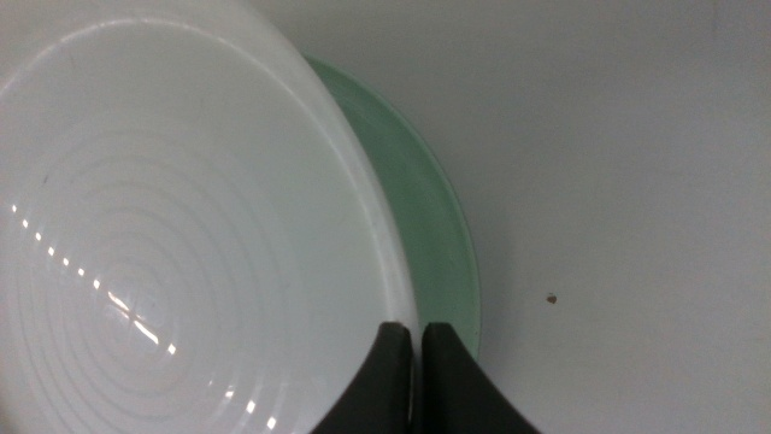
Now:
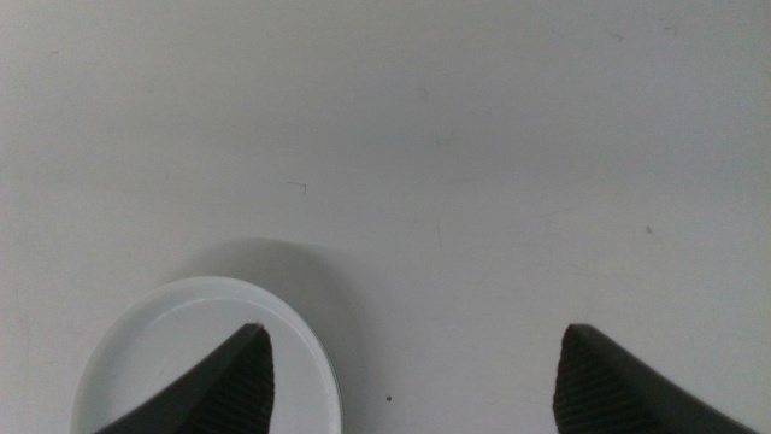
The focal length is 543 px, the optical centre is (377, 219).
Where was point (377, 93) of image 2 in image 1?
out of view
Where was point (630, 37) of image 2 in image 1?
out of view
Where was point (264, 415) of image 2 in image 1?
on the gripper
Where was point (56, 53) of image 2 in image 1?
out of view
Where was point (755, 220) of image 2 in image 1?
out of view
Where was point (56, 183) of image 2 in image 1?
out of view
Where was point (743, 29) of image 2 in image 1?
out of view
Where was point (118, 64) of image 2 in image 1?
out of view
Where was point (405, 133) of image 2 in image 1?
out of view
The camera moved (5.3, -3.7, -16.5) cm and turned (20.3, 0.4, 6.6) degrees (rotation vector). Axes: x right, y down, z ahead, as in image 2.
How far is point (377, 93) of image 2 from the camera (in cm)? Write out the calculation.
In image 1: out of view, so can't triangulate
Estimated depth: about 38.8 cm
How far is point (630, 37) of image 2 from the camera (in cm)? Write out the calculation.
In image 1: out of view, so can't triangulate
Estimated depth: about 34.7 cm
